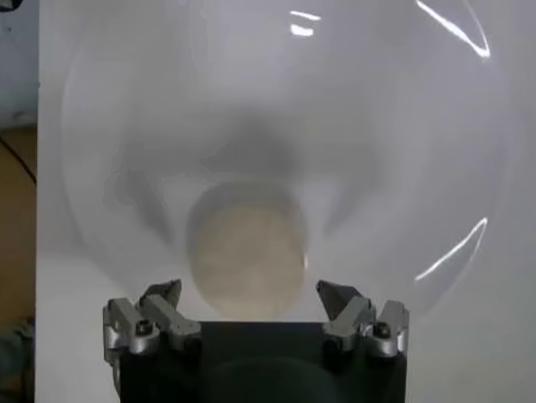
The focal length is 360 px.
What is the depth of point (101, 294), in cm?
27.3
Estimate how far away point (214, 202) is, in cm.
27.3
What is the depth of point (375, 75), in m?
0.27
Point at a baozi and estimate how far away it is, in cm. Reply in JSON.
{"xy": [248, 256], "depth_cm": 26.4}
